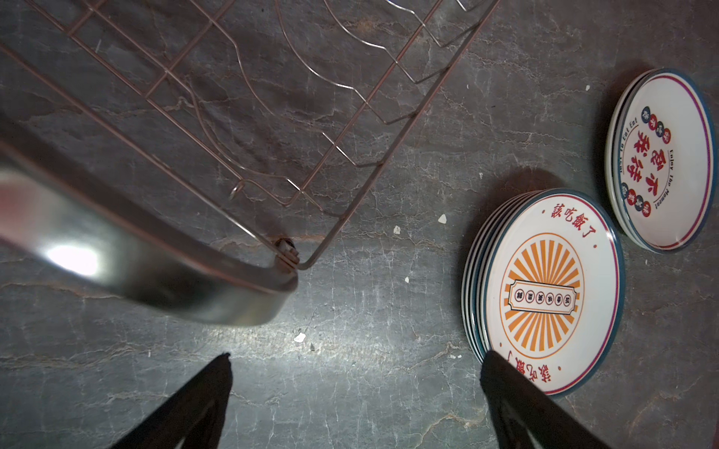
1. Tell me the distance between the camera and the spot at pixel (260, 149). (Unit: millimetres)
188
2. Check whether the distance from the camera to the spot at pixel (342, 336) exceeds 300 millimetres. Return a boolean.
False
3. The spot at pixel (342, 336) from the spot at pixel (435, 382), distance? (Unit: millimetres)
107
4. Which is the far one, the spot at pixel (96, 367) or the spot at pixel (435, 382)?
spot at pixel (435, 382)
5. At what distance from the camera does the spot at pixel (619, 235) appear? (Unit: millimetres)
319
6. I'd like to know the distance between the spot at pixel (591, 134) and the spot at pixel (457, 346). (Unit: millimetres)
280
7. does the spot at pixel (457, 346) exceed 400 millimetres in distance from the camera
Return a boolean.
False
